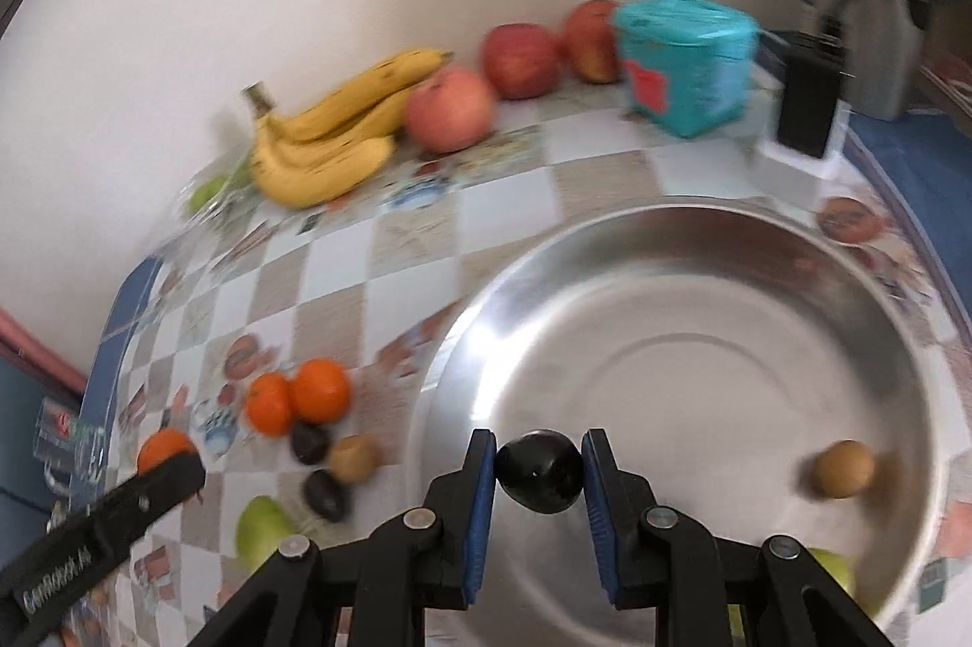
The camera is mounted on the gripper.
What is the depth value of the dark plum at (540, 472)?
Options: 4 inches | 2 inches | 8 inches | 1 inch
4 inches

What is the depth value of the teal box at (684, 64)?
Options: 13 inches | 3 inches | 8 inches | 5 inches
8 inches

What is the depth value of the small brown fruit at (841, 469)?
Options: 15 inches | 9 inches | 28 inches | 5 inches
5 inches

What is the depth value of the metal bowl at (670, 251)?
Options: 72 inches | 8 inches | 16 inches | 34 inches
8 inches

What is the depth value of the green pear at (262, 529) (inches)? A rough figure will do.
6 inches

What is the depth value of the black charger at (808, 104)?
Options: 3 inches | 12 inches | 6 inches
6 inches

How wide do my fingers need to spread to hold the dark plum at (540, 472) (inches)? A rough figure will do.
1 inch

